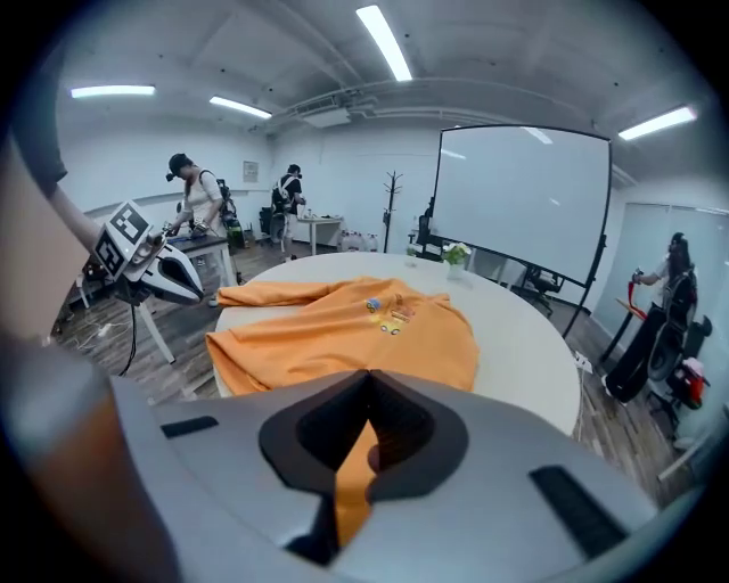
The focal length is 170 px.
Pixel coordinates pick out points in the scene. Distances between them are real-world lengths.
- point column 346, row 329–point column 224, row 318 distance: 10 inches.
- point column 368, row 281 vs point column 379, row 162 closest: Point column 368, row 281.
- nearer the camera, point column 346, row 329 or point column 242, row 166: Point column 346, row 329.
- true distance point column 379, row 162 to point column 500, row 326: 141 inches.
